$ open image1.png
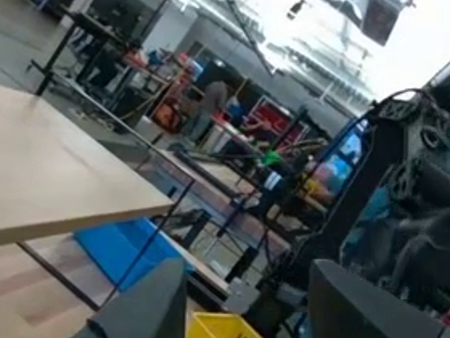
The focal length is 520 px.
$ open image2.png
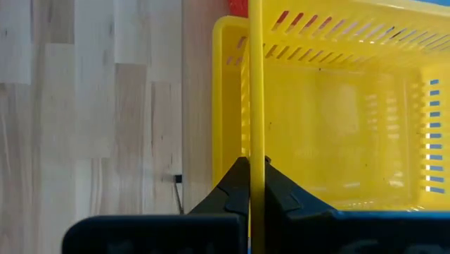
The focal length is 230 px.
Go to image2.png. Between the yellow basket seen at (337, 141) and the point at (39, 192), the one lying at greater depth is the point at (39, 192).
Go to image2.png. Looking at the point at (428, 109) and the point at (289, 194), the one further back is the point at (428, 109).
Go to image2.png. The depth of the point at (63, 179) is 0.9 feet.
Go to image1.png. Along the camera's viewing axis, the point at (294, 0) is 13.0 feet out.
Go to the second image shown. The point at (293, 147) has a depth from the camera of 0.6 feet.
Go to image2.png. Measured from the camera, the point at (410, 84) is 0.7 feet away.
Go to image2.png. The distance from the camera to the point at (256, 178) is 0.3 feet.
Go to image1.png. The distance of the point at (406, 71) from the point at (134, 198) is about 12.3 feet.
